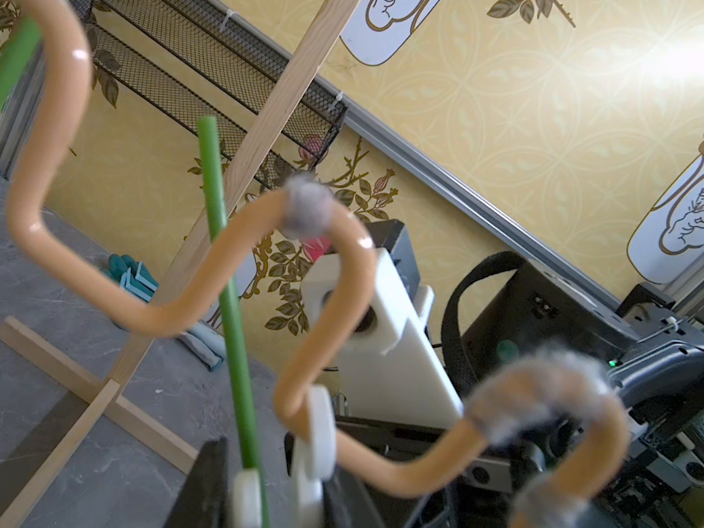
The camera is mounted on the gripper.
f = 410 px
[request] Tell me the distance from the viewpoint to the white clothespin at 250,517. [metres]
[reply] Close to 0.075 m.
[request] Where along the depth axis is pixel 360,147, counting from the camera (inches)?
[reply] The depth is 26.3 in.
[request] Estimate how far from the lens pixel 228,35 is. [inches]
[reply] Maybe 21.8 in.
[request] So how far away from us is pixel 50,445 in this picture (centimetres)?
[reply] 35.0 cm, roughly.
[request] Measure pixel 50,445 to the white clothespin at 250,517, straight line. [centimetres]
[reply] Straight line: 40.2 cm.
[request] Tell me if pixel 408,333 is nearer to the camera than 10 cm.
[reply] nope
